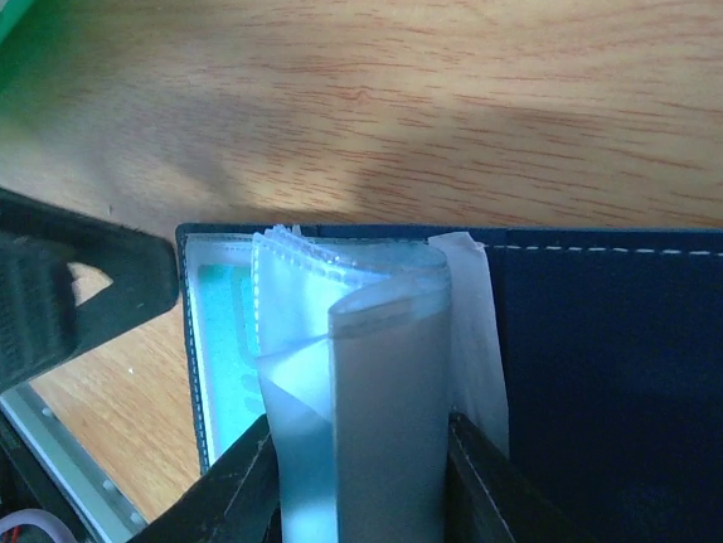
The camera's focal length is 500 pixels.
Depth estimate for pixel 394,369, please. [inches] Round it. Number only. 3
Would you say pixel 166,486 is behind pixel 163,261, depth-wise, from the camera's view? yep
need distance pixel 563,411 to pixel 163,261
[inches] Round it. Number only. 3
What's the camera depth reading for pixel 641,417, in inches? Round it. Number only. 3
